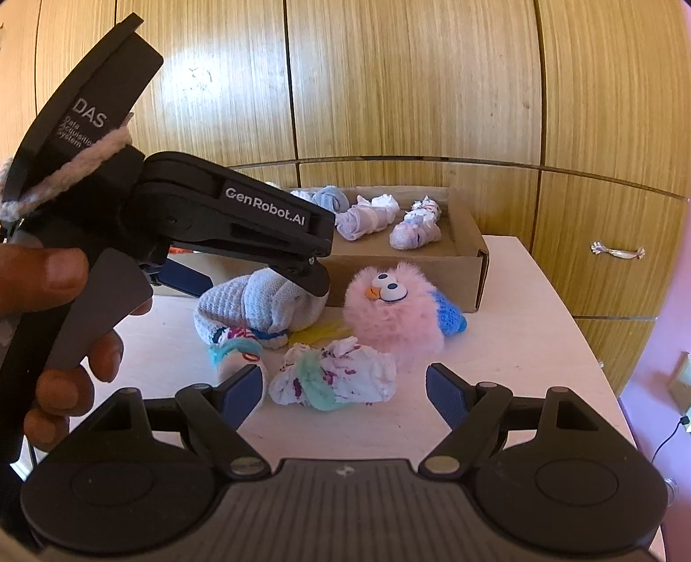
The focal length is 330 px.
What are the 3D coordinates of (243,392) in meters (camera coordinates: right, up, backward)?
(-0.034, -0.037, -0.102)

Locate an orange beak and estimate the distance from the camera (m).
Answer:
(373,293), 0.192 m

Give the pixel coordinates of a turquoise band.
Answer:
(246, 345)

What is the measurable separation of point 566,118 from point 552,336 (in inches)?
12.52

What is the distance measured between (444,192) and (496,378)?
0.292 m

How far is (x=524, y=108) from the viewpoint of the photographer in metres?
0.336

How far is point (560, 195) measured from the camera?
1.244ft

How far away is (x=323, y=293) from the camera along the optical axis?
19.5 centimetres

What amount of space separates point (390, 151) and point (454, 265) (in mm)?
245

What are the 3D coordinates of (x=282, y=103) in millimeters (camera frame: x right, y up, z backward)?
(-85, 240, -398)

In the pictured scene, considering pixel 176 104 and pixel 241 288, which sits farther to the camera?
pixel 176 104

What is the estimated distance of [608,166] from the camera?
0.337m

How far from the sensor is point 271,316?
0.196m

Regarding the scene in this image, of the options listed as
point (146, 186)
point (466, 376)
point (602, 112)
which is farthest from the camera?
point (602, 112)

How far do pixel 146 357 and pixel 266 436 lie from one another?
12.4 cm

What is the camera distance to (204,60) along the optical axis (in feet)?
1.239

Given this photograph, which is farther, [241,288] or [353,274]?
[353,274]

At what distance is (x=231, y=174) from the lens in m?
0.113

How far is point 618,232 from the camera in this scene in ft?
1.231
